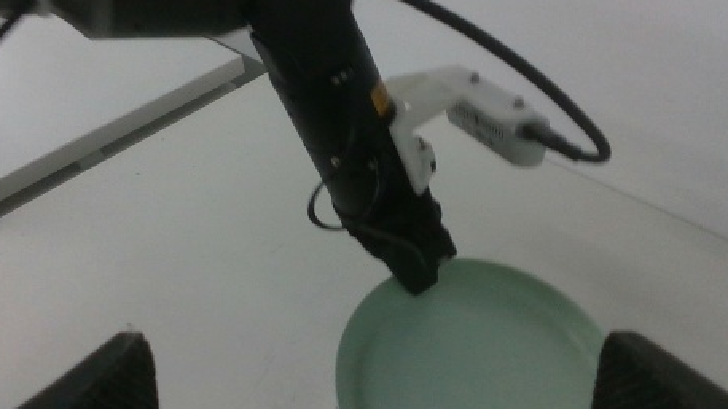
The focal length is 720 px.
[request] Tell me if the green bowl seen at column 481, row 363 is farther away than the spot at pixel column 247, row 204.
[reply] No.
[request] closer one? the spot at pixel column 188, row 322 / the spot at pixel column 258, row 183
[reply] spot at pixel column 188, row 322
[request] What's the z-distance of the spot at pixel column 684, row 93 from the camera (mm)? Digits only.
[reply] 572
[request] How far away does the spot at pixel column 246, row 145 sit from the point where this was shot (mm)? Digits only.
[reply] 739
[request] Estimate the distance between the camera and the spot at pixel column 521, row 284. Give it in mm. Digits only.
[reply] 513
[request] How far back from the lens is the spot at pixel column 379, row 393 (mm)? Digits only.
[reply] 475
